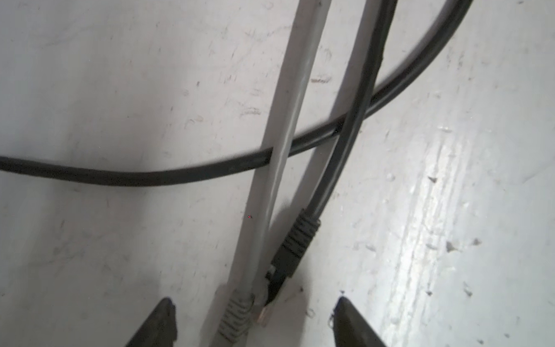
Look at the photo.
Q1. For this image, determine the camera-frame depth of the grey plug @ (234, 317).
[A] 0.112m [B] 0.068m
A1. [A] 0.112m

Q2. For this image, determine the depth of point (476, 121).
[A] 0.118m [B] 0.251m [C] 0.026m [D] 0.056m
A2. [A] 0.118m

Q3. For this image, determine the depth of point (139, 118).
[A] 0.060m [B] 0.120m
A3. [B] 0.120m

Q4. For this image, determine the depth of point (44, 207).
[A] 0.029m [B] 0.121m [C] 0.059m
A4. [B] 0.121m

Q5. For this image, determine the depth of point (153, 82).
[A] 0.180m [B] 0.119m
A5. [B] 0.119m

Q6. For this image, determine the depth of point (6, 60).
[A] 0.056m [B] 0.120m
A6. [B] 0.120m

